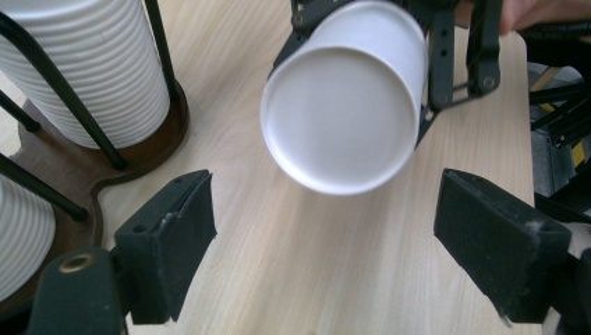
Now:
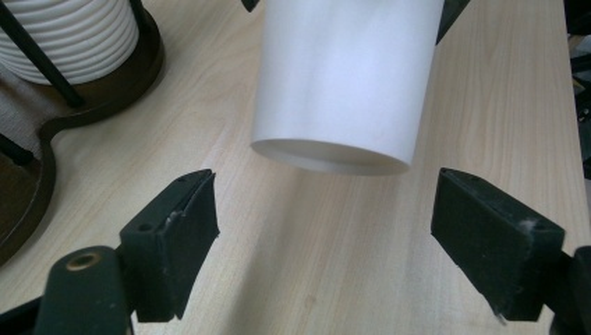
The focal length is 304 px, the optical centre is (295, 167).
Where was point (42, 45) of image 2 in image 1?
[100, 125]
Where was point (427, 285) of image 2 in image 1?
[404, 322]
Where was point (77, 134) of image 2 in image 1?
[118, 190]
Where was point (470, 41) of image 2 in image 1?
hidden
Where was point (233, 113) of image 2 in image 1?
[247, 172]
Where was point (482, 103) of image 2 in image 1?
[456, 162]
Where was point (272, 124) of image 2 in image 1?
moved
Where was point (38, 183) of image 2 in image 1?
[92, 237]
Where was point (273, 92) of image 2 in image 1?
moved
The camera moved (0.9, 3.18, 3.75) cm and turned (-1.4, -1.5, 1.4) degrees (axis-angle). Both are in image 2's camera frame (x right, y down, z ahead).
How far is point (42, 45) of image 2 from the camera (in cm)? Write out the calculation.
Match in image 1: (100, 125)
Lens distortion: small
With the camera's turn undone = (100, 125) rotated by (1.4, 1.5, -1.4) degrees = (109, 123)
Shift in y = 123 − 45 = 78 px
Pixels from centre = 123 − 167 = -44 px
Depth = (focal length × move down − pixels from centre × move ahead) / shift = (304 × 3.18 − (-44) × 3.75) / 78 = (966.72 − (-165)) / 78 = 1131.72 / 78 = 14.5 cm
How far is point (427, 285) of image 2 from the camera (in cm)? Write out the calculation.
Match in image 1: (404, 322)
Lens distortion: small
With the camera's turn undone = (404, 322) rotated by (1.4, 1.5, -1.4) degrees = (415, 311)
Shift in y = 311 − 285 = 26 px
Pixels from centre = 311 − 167 = 144 px
Depth = (focal length × move down − pixels from centre × move ahead) / shift = (304 × 3.18 − 144 × 3.75) / 26 = (966.72 − 540) / 26 = 426.72 / 26 = 16.4 cm
